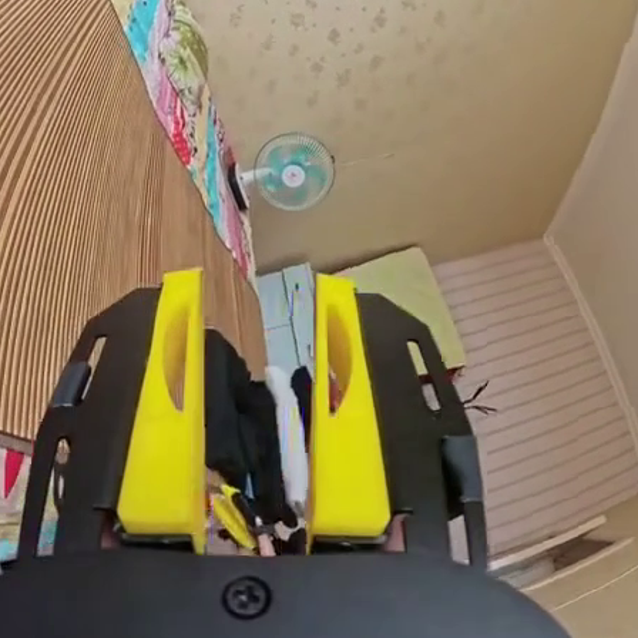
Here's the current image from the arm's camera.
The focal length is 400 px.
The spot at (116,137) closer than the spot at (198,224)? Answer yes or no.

yes

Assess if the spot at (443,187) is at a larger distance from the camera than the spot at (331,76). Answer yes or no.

yes

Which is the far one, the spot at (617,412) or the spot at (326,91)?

the spot at (617,412)

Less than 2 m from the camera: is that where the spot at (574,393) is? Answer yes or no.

no

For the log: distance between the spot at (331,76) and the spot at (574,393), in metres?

approximately 3.1 m

